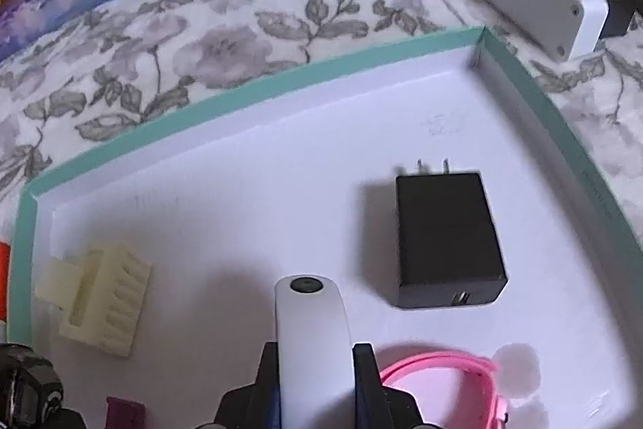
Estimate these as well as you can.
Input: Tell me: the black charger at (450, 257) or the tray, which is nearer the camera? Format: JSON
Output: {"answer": "black charger"}
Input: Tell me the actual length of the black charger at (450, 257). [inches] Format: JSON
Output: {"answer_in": 2.2}
